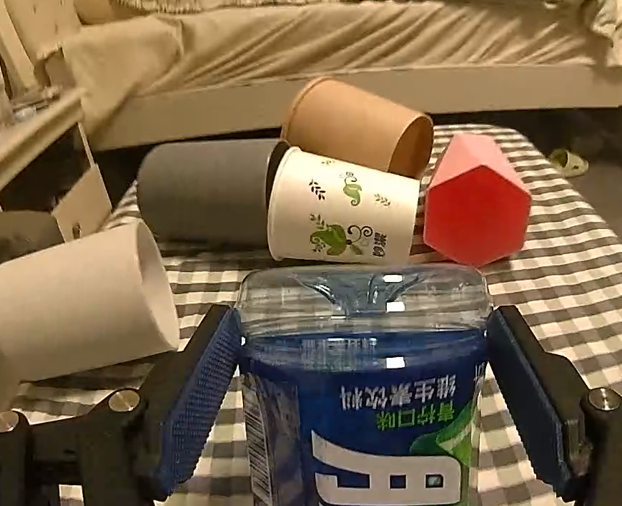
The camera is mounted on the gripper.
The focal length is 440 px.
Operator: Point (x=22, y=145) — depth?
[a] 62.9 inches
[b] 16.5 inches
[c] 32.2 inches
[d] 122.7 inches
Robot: c
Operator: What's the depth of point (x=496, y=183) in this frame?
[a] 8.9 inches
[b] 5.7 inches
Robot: a
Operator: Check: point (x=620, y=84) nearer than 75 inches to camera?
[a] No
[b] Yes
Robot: b
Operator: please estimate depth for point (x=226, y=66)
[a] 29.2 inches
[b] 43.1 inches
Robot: b
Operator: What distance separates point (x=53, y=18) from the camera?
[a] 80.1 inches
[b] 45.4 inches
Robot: b
